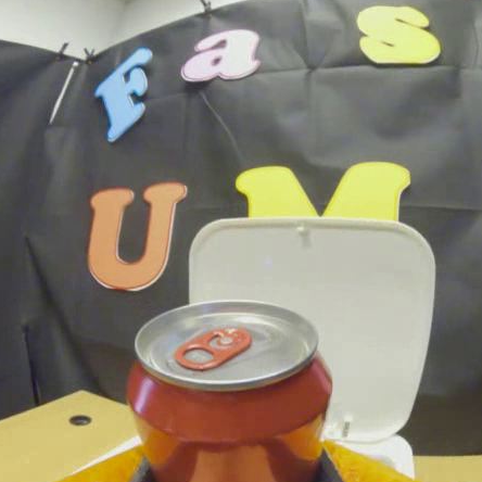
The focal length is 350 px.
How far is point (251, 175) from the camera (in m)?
0.692
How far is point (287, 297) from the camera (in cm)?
26.0
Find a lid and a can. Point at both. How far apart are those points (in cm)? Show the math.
Lid: at (220, 344), depth ≈ 10.0 cm
Can: at (230, 385), depth ≈ 8.3 cm
Gap across the image ≈ 1.0 cm
Depth gap = 10.0 - 8.3 = 1.7 cm
Total distance = √(gap across the image² + depth gap²) = √(1.0² + 1.7²) = 2.0 cm
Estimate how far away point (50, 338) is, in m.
0.992
